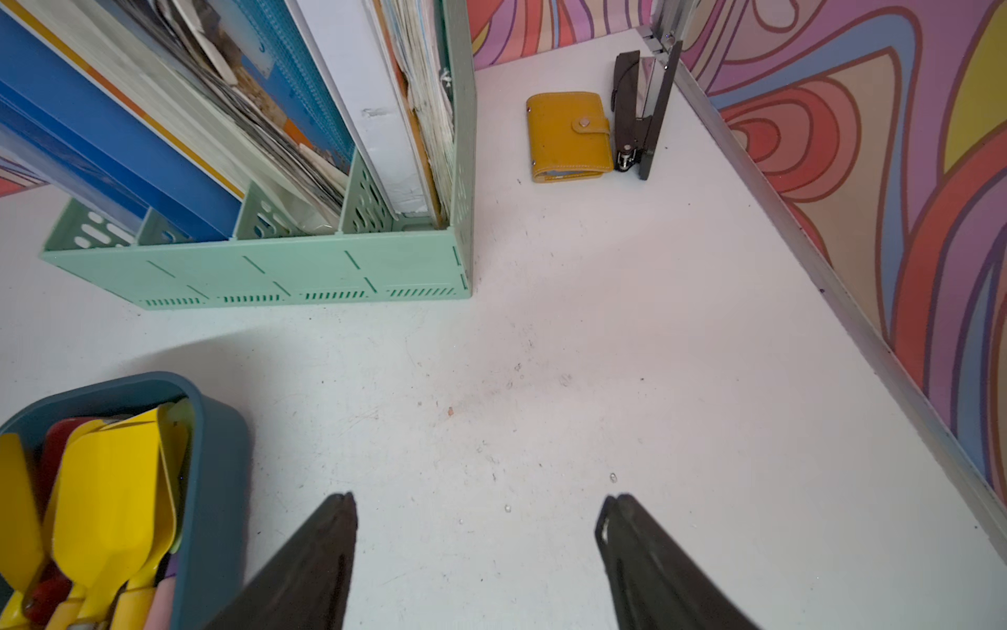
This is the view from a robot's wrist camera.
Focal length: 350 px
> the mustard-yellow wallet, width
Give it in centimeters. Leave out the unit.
8
